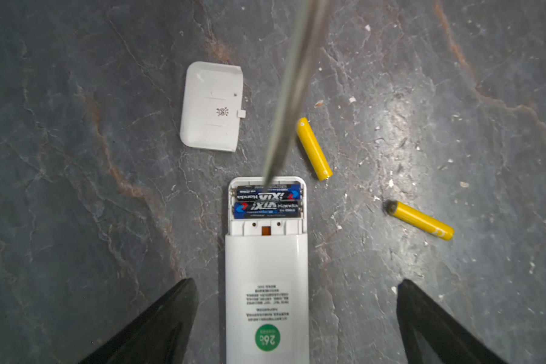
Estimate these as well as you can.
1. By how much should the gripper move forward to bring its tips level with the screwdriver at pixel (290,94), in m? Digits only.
0.099
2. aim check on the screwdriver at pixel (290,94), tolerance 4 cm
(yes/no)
No.
